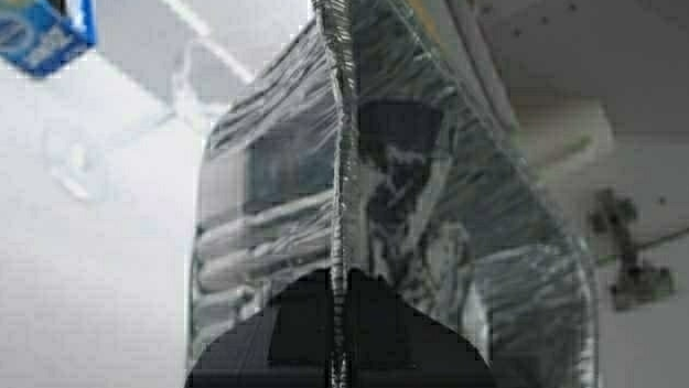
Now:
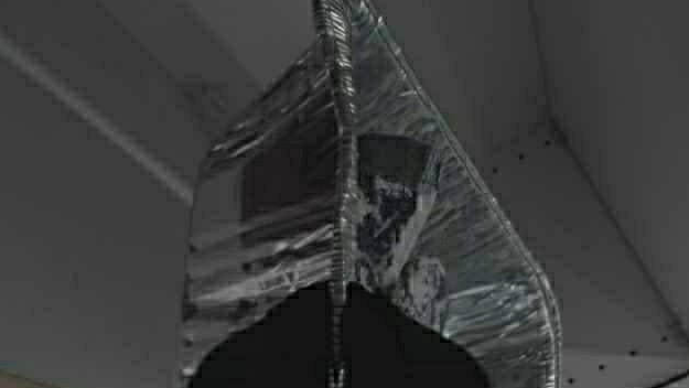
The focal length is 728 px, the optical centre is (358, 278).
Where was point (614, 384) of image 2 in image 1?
out of view
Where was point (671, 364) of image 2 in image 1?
out of view
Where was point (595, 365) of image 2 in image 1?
out of view
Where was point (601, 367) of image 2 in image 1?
out of view
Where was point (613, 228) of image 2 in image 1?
out of view
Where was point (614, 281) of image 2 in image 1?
out of view
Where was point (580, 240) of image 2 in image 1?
out of view
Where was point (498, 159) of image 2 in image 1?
out of view
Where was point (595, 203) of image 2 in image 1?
out of view
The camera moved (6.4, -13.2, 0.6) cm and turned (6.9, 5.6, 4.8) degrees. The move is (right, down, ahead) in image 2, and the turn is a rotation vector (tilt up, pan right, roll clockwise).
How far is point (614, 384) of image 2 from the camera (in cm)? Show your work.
Same point in image 1: out of view, so can't triangulate
Depth ≈ 74.5 cm
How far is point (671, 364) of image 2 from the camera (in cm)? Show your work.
Same point in image 1: out of view, so can't triangulate
Depth ≈ 73.5 cm
